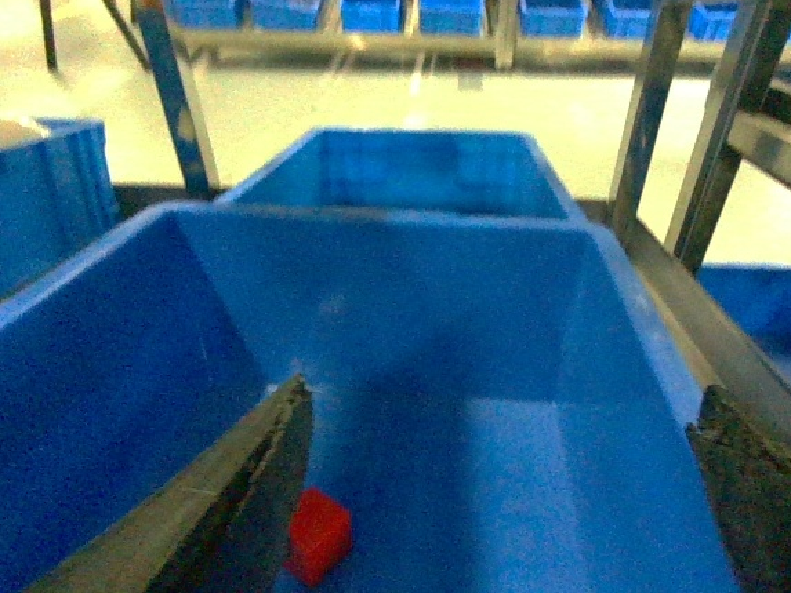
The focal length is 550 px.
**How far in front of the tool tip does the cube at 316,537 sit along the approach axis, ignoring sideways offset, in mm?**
124

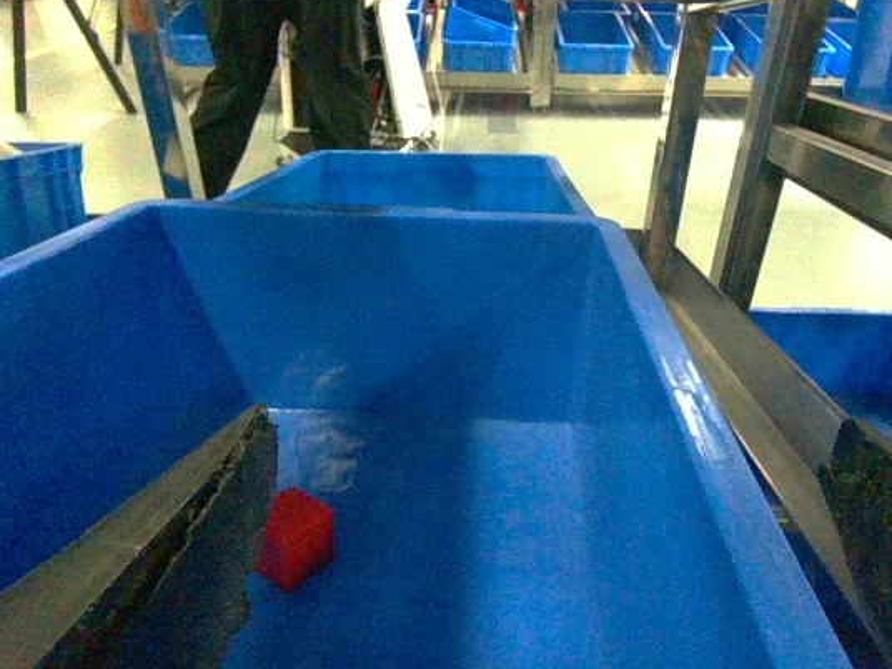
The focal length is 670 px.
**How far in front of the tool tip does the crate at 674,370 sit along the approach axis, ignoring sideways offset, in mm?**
142

